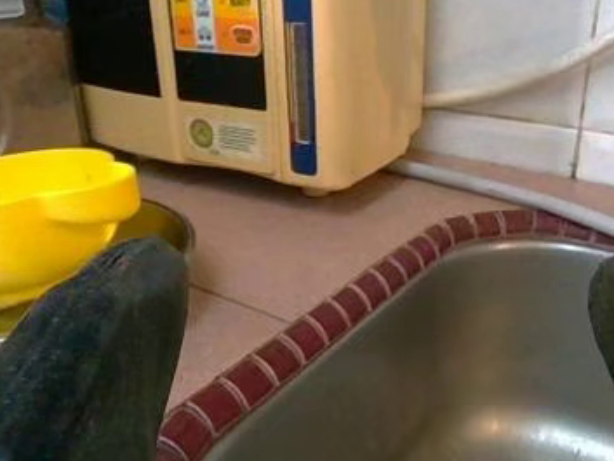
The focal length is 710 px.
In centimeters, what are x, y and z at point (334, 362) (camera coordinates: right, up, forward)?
(1.3, -6.1, 32.3)

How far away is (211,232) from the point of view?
1.347ft

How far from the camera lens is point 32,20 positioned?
17.62 inches

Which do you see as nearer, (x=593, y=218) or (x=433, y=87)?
(x=593, y=218)

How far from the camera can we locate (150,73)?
44.8cm

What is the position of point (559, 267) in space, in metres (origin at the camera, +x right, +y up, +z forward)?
(0.149, -0.022, 0.409)

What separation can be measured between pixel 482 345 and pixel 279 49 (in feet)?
0.701

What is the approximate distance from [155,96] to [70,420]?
1.350ft

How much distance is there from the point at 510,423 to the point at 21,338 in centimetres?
41.7

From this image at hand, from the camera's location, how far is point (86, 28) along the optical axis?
0.471 metres

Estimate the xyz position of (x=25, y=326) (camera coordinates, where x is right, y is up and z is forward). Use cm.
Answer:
(-2.9, -1.0, 7.2)

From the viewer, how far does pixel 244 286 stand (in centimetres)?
35.0

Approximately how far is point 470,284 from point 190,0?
0.770 feet

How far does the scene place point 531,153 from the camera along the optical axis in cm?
49.2

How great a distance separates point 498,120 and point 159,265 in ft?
1.457

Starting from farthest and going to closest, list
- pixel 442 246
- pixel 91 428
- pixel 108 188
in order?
pixel 442 246, pixel 108 188, pixel 91 428

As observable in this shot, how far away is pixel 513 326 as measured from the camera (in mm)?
423

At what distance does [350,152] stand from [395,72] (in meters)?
0.065

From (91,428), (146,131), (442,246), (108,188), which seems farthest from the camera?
(146,131)

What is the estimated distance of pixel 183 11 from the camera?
1.364 feet

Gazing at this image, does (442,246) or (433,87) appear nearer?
(442,246)

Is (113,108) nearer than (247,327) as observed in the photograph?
No

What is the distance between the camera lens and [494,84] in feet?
1.597
